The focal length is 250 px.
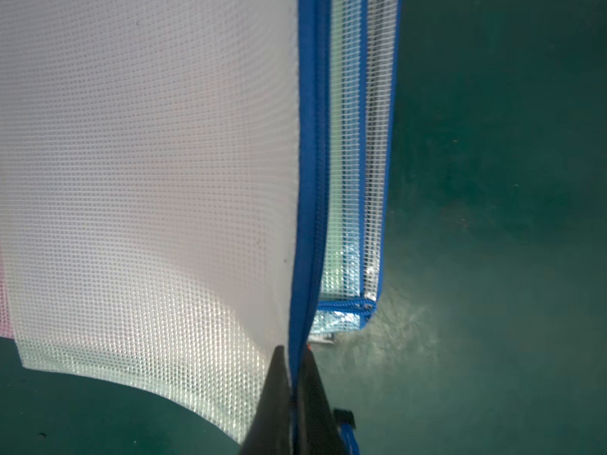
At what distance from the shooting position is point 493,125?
165 mm

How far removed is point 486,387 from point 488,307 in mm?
60

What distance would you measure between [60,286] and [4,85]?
0.357 ft

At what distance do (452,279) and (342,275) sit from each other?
7.9cm

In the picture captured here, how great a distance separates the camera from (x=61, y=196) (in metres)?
0.140

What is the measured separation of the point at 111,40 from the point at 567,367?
0.353 meters

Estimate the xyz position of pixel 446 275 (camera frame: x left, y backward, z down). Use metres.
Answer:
(-0.099, -0.180, 0.031)

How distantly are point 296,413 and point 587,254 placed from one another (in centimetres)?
22.8

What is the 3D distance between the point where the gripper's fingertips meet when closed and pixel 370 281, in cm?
8.9

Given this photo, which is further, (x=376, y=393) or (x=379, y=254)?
(x=376, y=393)

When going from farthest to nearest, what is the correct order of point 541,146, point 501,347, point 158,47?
point 501,347
point 541,146
point 158,47

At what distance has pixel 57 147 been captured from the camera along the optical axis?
136 millimetres

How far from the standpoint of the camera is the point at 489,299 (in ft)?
0.605

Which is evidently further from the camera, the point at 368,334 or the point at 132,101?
the point at 368,334

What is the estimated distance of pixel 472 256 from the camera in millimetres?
179

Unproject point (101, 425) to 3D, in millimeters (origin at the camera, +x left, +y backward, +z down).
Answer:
(152, -189, 139)

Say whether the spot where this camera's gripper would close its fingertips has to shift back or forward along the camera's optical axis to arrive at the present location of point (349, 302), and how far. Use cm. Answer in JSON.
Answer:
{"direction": "forward", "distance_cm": 7.5}

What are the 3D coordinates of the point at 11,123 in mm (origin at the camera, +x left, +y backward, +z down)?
(163, -137, -54)

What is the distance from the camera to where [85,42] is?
12.5 cm

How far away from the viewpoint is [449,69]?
158 mm

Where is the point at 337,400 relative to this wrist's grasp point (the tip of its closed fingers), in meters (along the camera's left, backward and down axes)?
(-0.027, -0.098, 0.073)

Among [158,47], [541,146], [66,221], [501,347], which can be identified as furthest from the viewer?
[501,347]

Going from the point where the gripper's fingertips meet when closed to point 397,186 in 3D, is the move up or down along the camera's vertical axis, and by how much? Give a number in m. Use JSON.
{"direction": "up", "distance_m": 0.074}

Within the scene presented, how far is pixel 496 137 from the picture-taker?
16.6cm

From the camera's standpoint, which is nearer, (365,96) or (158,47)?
(158,47)

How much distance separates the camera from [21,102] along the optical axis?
134 millimetres
